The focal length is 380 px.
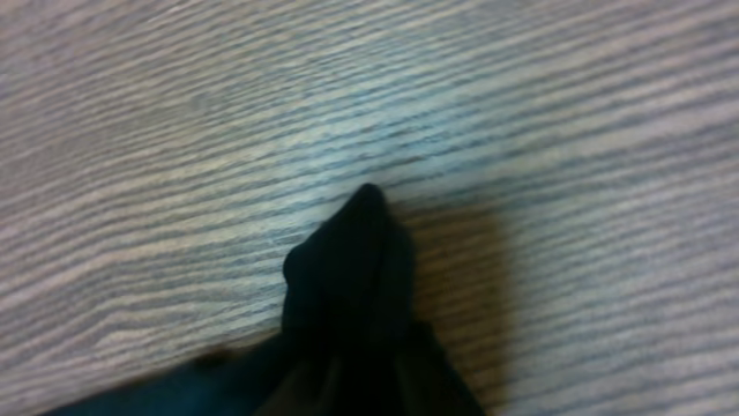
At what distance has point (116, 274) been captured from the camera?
0.114 meters

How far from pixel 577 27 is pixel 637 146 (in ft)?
0.117

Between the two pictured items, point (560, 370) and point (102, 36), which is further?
point (102, 36)

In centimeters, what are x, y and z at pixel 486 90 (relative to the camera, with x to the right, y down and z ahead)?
(3.3, -3.2, 10.2)

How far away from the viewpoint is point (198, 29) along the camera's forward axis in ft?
0.376

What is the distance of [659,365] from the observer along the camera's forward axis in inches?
3.67

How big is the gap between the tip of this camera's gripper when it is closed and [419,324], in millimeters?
16

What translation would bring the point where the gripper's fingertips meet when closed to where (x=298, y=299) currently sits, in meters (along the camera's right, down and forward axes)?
(-0.017, -0.010, 0.003)

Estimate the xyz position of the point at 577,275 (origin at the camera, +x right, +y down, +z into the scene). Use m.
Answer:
(0.055, 0.018, 0.097)

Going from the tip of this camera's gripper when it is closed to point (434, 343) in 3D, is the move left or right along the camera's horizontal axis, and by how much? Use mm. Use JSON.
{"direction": "right", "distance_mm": 18}

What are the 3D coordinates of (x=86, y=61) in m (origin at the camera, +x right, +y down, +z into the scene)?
(-0.090, -0.046, 0.119)

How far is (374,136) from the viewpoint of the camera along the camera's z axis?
10.6 cm

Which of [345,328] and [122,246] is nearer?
[345,328]

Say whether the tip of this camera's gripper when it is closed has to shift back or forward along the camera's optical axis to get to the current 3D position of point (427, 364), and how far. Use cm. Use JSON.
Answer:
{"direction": "back", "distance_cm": 2.6}

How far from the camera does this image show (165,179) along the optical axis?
11.3 centimetres

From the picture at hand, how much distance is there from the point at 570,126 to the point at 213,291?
0.110m

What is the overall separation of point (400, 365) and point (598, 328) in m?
0.059

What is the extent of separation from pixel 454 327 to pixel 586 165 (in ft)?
0.181

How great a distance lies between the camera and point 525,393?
3.82 inches

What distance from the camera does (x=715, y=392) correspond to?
9.1 cm

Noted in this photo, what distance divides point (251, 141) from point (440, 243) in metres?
0.062

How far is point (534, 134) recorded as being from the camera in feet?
0.329

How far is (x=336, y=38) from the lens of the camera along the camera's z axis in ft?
0.357

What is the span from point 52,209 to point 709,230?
0.188 metres

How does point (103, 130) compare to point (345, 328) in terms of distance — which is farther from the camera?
point (103, 130)
